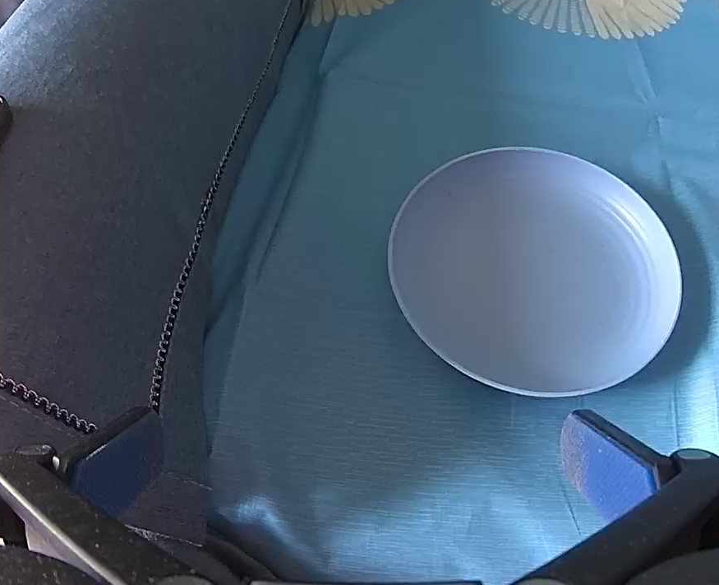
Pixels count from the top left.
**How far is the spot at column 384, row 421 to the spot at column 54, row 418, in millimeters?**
~178 mm

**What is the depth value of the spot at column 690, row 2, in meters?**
~0.540 m

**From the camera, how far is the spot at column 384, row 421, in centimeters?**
~34.0 cm

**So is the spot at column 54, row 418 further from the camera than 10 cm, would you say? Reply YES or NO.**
YES

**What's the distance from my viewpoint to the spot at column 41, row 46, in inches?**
~12.4 in

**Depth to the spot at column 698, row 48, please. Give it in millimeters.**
~503 mm

